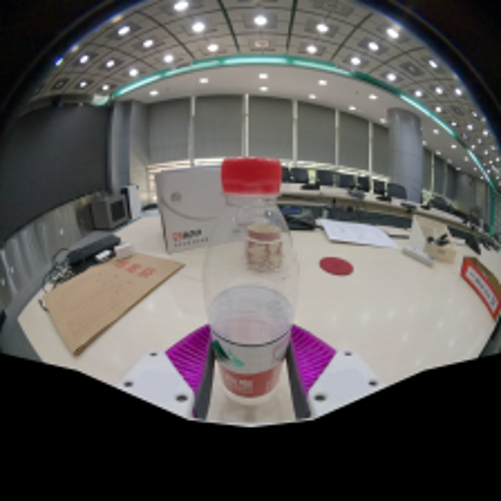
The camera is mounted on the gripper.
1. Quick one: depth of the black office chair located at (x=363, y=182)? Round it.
Its depth is about 197 inches.
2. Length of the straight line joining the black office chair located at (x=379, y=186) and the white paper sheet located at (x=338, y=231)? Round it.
Close to 248 inches.
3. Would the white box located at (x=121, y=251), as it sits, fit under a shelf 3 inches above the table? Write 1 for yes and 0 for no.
1
